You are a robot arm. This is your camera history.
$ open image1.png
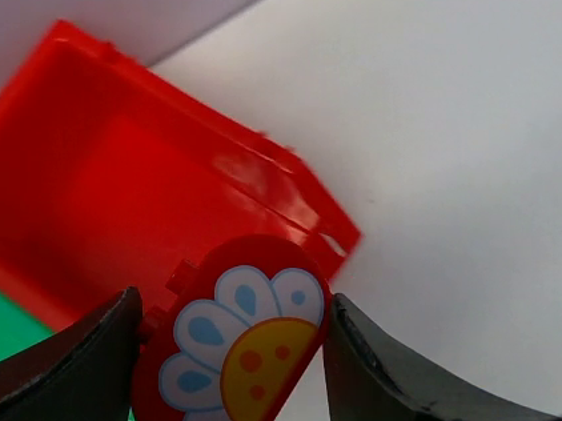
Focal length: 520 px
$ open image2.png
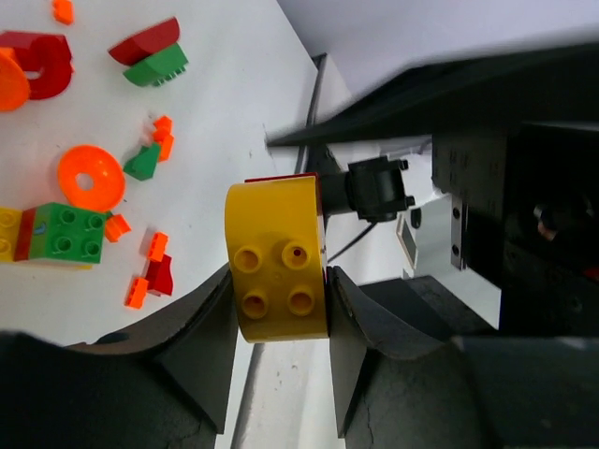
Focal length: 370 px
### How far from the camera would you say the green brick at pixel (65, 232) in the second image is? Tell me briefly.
The depth is 20.5 cm.

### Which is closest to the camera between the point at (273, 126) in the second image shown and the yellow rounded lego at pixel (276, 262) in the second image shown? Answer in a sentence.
The nearer one is the yellow rounded lego at pixel (276, 262) in the second image shown.

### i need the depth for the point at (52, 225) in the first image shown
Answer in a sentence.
The camera is 29.7 cm from the point at (52, 225) in the first image shown.

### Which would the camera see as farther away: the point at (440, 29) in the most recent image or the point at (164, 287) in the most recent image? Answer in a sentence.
The point at (440, 29) in the most recent image is further away.

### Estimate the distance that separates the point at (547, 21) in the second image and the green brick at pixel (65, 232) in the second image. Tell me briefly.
I get 69.8 cm.

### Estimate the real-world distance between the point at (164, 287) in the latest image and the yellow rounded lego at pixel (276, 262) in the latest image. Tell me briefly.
Looks like 21.3 cm.

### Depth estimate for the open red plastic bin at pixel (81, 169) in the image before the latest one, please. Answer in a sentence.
The open red plastic bin at pixel (81, 169) in the image before the latest one sits about 30.9 cm away.

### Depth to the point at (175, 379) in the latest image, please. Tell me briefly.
Roughly 6.7 cm.

